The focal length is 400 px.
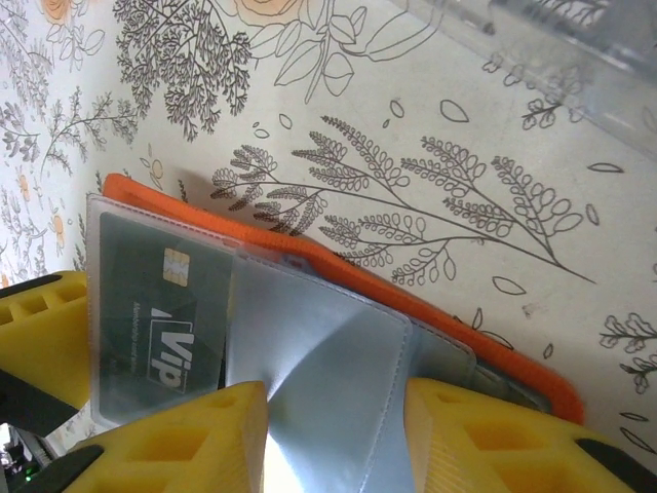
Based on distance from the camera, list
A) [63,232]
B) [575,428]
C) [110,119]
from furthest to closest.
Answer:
[63,232] → [110,119] → [575,428]

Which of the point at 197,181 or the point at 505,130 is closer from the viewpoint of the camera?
the point at 505,130

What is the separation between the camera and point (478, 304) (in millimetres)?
85

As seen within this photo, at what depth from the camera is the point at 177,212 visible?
0.122m

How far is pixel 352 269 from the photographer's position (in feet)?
0.341

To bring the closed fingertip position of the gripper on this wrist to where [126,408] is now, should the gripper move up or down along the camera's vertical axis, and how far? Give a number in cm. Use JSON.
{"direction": "down", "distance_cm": 2.5}

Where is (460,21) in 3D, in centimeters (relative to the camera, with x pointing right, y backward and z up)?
(2.5, -7.7, 4.4)

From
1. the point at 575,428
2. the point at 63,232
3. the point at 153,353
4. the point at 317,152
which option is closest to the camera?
the point at 575,428

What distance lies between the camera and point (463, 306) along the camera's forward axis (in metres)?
0.087

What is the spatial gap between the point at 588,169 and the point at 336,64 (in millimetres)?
60

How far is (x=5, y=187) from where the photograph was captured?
0.963 ft

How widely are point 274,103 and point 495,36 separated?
2.35 inches

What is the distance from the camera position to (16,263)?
310 millimetres

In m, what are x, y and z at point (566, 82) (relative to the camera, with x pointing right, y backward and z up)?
(0.040, -0.068, 0.028)

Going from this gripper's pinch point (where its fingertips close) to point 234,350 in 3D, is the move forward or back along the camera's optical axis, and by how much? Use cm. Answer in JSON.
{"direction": "forward", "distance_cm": 2.5}

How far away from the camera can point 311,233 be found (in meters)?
0.111

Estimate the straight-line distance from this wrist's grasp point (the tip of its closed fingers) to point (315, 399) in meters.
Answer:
0.014

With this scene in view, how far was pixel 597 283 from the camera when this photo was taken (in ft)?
0.232

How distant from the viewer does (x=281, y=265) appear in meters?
0.104

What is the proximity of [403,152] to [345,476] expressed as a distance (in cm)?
8.5

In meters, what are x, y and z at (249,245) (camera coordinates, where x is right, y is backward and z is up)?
(-0.023, -0.113, 0.000)

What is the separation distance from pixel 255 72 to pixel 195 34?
3.1 cm

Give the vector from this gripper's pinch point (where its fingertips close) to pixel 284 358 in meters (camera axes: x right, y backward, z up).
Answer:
(-0.014, -0.014, 0.005)

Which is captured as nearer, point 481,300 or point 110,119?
point 481,300

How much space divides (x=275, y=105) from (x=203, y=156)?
38mm

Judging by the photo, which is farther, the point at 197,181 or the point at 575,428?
the point at 197,181

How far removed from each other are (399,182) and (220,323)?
0.217 feet
